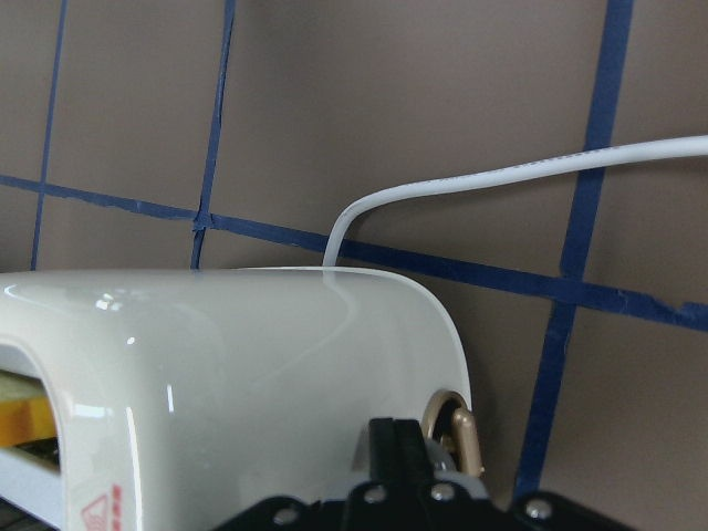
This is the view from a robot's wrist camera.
the spot at (474, 187) camera depth	237 mm
camera proximity the spot at (58, 394) vs the lever knob seen at (456, 436)	the spot at (58, 394)
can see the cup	false
